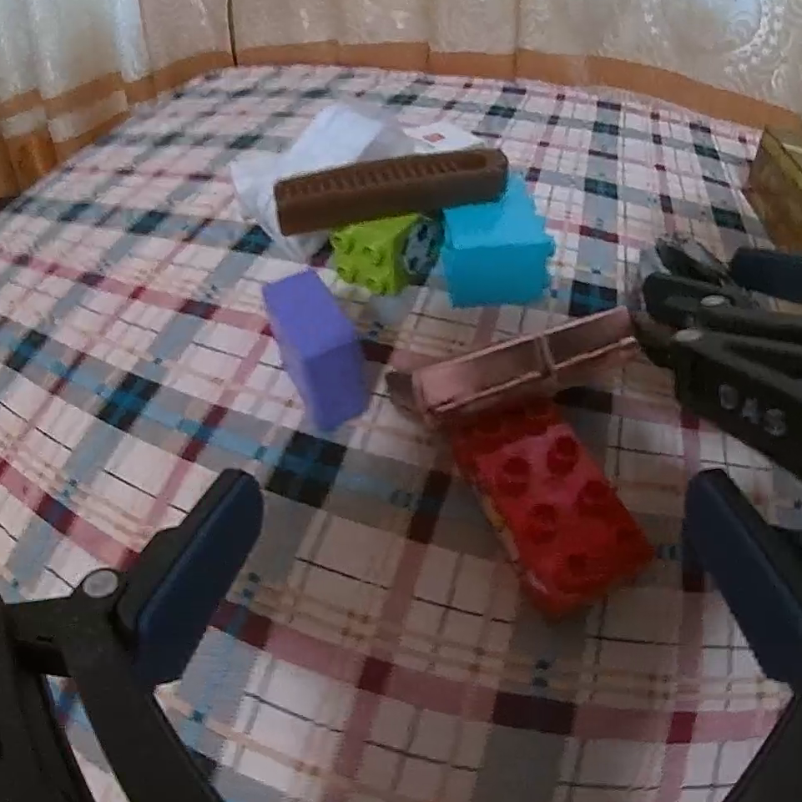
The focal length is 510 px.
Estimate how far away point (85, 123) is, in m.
0.496
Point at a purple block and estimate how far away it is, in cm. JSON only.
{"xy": [320, 350], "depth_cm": 14.3}
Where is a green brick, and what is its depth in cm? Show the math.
Pixel: (375, 254)
Edge pixels: (380, 218), (396, 295)
Span in pixels = √((396 - 380)² + (295 - 218)²) = 79 px
True span ≈ 3.3 cm
Depth = focal length · true span / span in pixels = 510 · 3.3 / 79 = 21.3 cm
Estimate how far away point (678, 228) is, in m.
0.274
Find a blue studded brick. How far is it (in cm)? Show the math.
Pixel: (496, 250)
Edge pixels: (441, 274), (544, 226)
Span in pixels = √((544 - 441)² + (274 - 226)²) = 114 px
True span ≈ 4.6 cm
Depth = focal length · true span / span in pixels = 510 · 4.6 / 114 = 20.6 cm
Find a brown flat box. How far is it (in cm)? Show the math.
Pixel: (521, 371)
Edge pixels: (506, 342), (522, 399)
Span in pixels = √((522 - 506)² + (399 - 342)²) = 59 px
True span ≈ 1.7 cm
Depth = focal length · true span / span in pixels = 510 · 1.7 / 59 = 14.7 cm
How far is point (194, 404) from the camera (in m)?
0.168
